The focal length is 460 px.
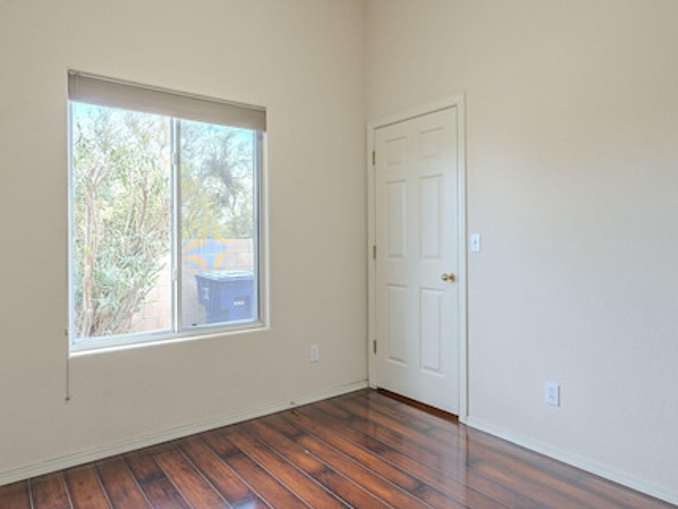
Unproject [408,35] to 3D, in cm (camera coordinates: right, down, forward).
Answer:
(52, -165, 339)

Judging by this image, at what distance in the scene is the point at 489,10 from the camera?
2.88 meters

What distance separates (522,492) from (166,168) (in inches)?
104

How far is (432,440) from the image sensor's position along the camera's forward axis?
2.86 metres

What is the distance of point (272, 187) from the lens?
10.5 ft

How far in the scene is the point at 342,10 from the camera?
11.8ft

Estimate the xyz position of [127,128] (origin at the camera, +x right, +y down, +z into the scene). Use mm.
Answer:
(-1270, -754, 2644)

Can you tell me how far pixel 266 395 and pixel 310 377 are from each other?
0.39 meters

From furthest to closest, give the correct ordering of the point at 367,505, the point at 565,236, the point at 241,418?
the point at 241,418 → the point at 565,236 → the point at 367,505

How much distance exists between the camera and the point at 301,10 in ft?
10.9

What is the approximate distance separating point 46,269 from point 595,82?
3039 millimetres

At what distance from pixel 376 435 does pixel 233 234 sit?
5.23ft

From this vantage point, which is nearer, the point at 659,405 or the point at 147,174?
the point at 659,405

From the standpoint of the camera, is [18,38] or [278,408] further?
[278,408]

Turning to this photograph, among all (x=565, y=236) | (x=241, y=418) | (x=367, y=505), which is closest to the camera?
(x=367, y=505)

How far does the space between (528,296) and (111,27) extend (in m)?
2.86

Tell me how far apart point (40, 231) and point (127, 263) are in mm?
507

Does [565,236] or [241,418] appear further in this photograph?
[241,418]

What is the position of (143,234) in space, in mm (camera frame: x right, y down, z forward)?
(-1204, -125, 2745)

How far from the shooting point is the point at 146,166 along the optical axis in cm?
274

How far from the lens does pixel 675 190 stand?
220 centimetres

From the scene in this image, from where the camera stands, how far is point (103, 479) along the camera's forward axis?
2329mm

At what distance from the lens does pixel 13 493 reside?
2181 mm
